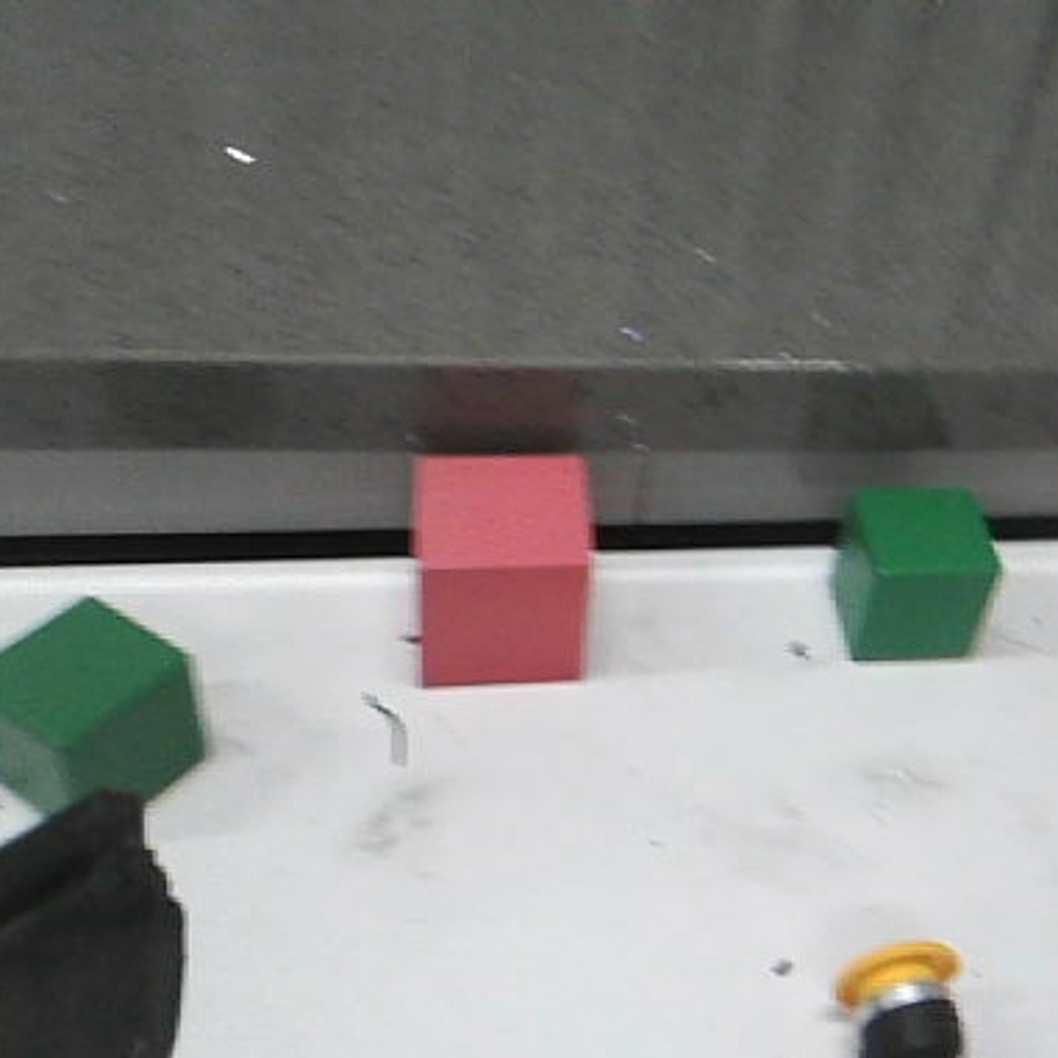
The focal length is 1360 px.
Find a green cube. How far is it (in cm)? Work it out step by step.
Position in the image: (87, 709)
Opposite edges: (36, 628), (139, 793)
Span in the image = sqrt((139 - 36)**2 + (793 - 628)**2) = 195 px
Physical span ~ 5.9 cm
Distance = focal length * physical span / span in the image = 1360 * 5.9 / 195 = 41.1 cm
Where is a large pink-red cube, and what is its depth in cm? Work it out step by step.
Position in the image: (506, 534)
Opposite edges: (502, 456), (502, 681)
Span in the image = 681 - 456 = 225 px
Physical span ~ 8.0 cm
Distance = focal length * physical span / span in the image = 1360 * 8.0 / 225 = 48.4 cm
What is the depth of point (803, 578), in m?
0.55
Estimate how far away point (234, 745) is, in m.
0.46
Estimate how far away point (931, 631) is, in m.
0.51
